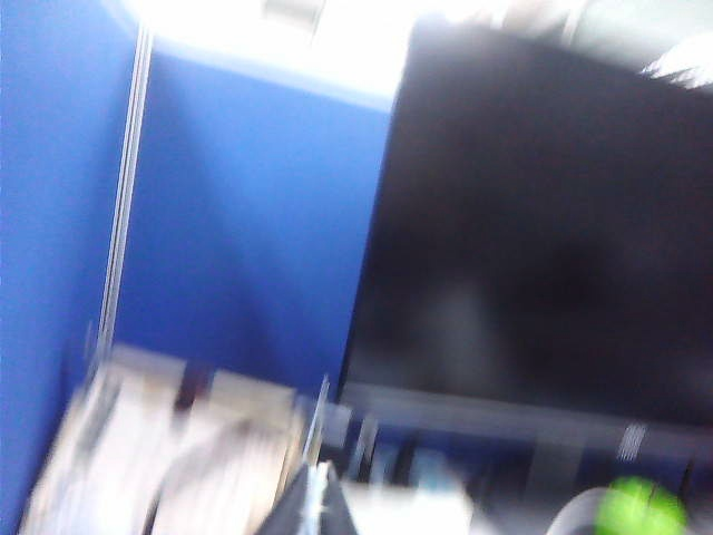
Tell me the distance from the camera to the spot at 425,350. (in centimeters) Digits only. 46.6
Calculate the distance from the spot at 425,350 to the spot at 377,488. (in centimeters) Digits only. 16.5
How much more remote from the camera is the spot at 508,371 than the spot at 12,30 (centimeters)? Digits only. 22.6
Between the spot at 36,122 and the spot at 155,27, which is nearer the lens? spot at 36,122
